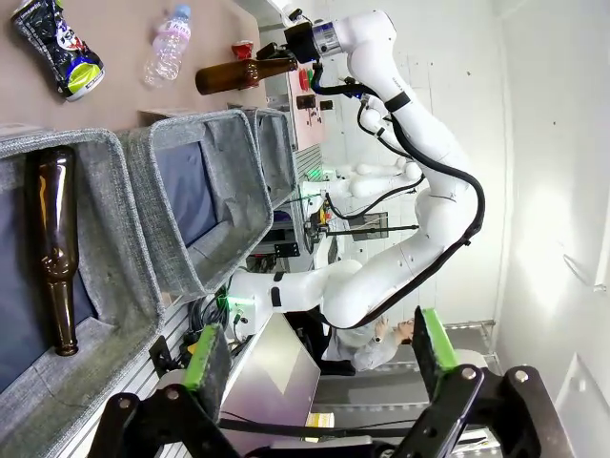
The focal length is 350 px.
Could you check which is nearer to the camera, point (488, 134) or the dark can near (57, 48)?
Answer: It's the dark can near (57, 48).
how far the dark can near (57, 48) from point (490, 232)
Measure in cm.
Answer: It's about 384.4 cm.
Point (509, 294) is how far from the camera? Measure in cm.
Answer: 329.9 cm.
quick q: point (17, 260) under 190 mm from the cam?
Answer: No
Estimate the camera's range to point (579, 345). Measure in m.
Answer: Roughly 1.851 m from the viewpoint.
